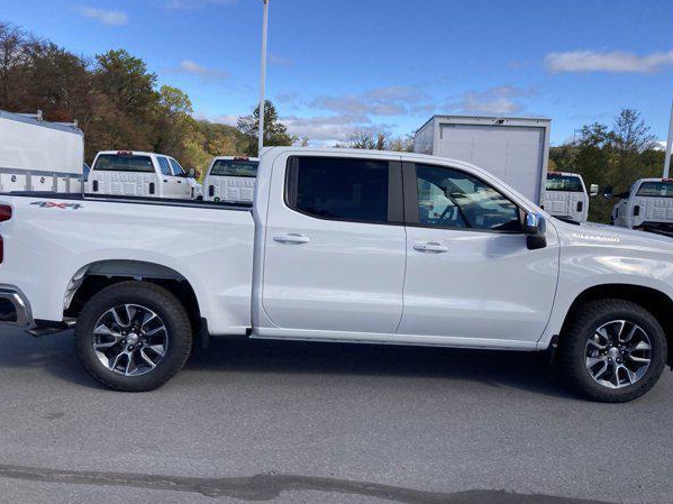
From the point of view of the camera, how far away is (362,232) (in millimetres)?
4863

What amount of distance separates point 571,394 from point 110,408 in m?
3.72

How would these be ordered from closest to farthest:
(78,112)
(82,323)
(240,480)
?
(240,480)
(82,323)
(78,112)

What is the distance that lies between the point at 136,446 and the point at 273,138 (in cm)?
3829

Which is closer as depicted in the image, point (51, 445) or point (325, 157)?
point (51, 445)

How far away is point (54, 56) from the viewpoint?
46209 mm

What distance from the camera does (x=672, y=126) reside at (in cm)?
2154

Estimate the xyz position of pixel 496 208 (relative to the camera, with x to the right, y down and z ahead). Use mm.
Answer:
(1286, -353, 5019)

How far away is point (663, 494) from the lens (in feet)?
11.8

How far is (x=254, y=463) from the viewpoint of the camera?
12.6 feet

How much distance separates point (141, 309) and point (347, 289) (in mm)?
1659

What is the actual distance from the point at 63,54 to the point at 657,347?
50.9m

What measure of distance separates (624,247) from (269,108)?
38406mm

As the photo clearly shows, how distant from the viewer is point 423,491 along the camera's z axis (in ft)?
11.7

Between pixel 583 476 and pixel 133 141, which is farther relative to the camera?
pixel 133 141

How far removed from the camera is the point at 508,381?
562 centimetres

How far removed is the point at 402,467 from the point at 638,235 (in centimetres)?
286

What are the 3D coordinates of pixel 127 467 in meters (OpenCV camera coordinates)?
(-1.25, 1.29, 3.74)

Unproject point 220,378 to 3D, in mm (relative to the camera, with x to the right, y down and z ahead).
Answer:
(-1002, 1100, 5410)

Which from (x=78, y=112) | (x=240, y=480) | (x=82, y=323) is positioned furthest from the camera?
(x=78, y=112)

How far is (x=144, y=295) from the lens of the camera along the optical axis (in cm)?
493

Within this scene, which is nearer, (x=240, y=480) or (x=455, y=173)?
(x=240, y=480)

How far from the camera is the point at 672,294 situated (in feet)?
16.2
